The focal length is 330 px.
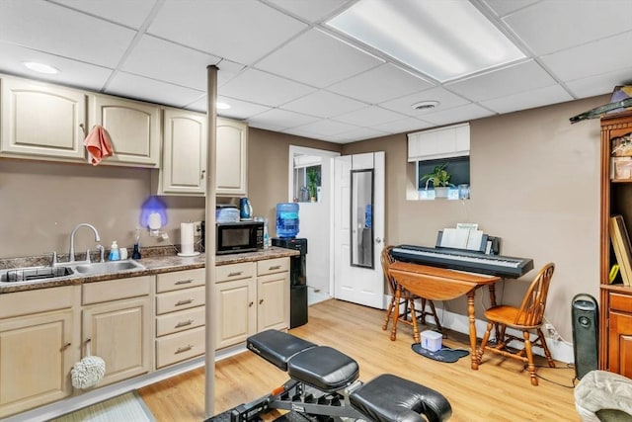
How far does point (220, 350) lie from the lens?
118 inches

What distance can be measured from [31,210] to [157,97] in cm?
133

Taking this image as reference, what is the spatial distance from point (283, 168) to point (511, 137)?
101 inches

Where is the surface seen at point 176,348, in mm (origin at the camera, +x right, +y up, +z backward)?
(-1142, -1122, -2678)

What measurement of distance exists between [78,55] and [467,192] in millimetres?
3631

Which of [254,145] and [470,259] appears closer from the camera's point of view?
[470,259]

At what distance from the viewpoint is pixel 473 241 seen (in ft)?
11.3

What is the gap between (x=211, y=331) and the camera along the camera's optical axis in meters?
2.22

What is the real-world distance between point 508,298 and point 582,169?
1.38m

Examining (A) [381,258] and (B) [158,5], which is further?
(A) [381,258]

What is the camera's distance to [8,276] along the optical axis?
2.36 metres

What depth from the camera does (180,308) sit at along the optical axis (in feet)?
8.89

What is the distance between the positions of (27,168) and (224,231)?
1595 millimetres

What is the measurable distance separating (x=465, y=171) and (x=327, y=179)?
200cm

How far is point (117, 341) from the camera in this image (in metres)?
2.39

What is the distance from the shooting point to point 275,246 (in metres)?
3.89

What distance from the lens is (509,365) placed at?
2889 millimetres

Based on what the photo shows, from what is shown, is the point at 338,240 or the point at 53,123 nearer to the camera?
the point at 53,123

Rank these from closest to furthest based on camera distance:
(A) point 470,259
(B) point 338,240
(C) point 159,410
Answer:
(C) point 159,410 < (A) point 470,259 < (B) point 338,240

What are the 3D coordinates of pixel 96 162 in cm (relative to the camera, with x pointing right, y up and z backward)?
(-171, 38, -255)

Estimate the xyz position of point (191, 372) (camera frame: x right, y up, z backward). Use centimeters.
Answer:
(-106, -136, -277)

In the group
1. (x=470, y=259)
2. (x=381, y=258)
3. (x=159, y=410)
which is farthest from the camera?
(x=381, y=258)

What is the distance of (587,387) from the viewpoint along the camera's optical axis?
6.59 feet
